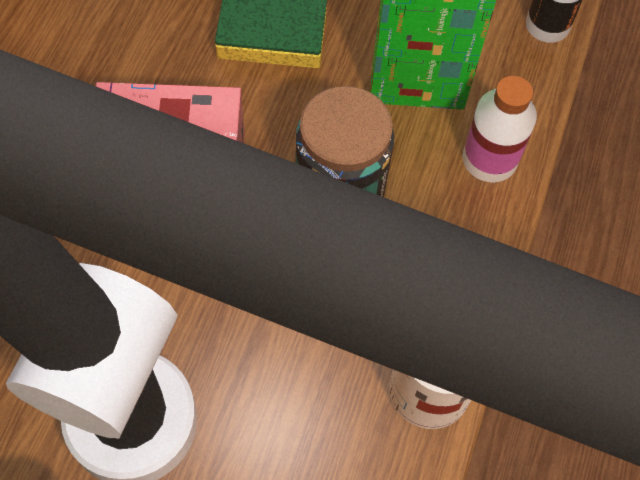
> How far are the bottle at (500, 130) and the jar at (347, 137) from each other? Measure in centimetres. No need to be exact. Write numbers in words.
fourteen centimetres
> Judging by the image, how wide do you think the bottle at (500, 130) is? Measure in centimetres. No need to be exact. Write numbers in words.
five centimetres
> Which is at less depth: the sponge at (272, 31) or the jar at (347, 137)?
the jar
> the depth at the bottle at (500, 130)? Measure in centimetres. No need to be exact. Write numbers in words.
eighty-three centimetres
